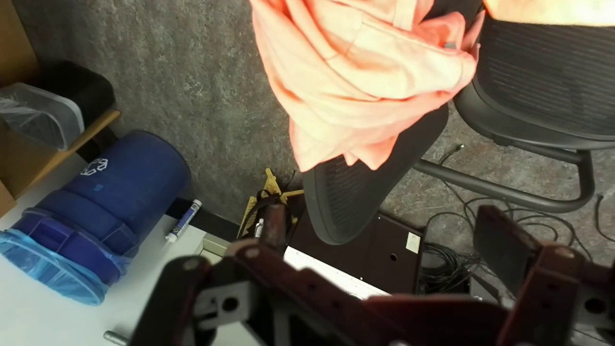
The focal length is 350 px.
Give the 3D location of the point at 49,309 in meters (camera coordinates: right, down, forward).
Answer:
(-1.278, 0.673, 1.742)

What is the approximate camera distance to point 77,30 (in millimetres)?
1746

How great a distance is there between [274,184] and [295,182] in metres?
0.120

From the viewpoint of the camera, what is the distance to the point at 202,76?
5.464ft

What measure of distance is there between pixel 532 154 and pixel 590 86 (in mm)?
716

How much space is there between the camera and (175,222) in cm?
227.3

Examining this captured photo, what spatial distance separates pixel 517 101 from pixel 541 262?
2.696ft

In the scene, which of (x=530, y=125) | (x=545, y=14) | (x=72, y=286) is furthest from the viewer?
(x=72, y=286)

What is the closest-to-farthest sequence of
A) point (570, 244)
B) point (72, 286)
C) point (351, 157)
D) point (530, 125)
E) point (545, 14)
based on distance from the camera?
point (351, 157) < point (545, 14) < point (530, 125) < point (570, 244) < point (72, 286)

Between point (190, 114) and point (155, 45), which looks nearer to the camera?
point (155, 45)

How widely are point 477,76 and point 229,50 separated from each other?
3.491 ft

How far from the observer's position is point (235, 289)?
0.367 ft

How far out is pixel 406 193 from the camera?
180.3 centimetres

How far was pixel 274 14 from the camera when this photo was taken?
9.76 inches

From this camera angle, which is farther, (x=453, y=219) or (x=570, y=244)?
(x=453, y=219)

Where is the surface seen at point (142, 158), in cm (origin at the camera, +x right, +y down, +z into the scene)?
(-90.7, -8.2, 192.3)

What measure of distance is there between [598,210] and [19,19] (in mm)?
2826

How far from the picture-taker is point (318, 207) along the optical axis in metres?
0.424

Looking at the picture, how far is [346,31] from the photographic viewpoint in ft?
0.817

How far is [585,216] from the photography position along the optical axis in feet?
4.630

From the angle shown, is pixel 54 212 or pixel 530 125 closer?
pixel 530 125

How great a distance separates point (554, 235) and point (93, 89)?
2.328 m

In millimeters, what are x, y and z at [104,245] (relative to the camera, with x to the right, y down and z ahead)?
(-924, 328, 1600)
